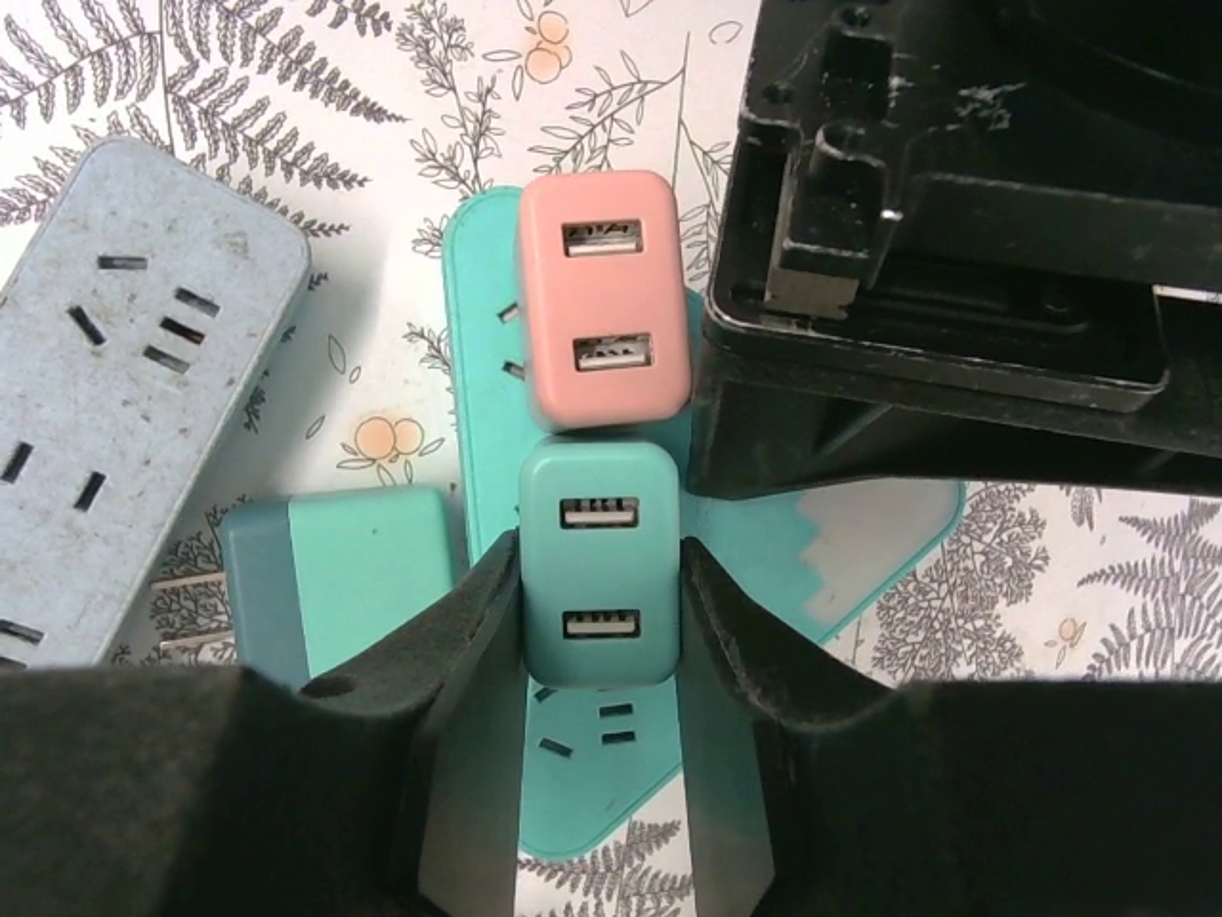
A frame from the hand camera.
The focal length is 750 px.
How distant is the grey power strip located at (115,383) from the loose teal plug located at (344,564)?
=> approx 56 millimeters
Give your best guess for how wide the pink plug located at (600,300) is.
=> 26 millimeters
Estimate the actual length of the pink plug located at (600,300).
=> 39 millimeters or so.
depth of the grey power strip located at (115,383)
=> About 143 millimeters from the camera.
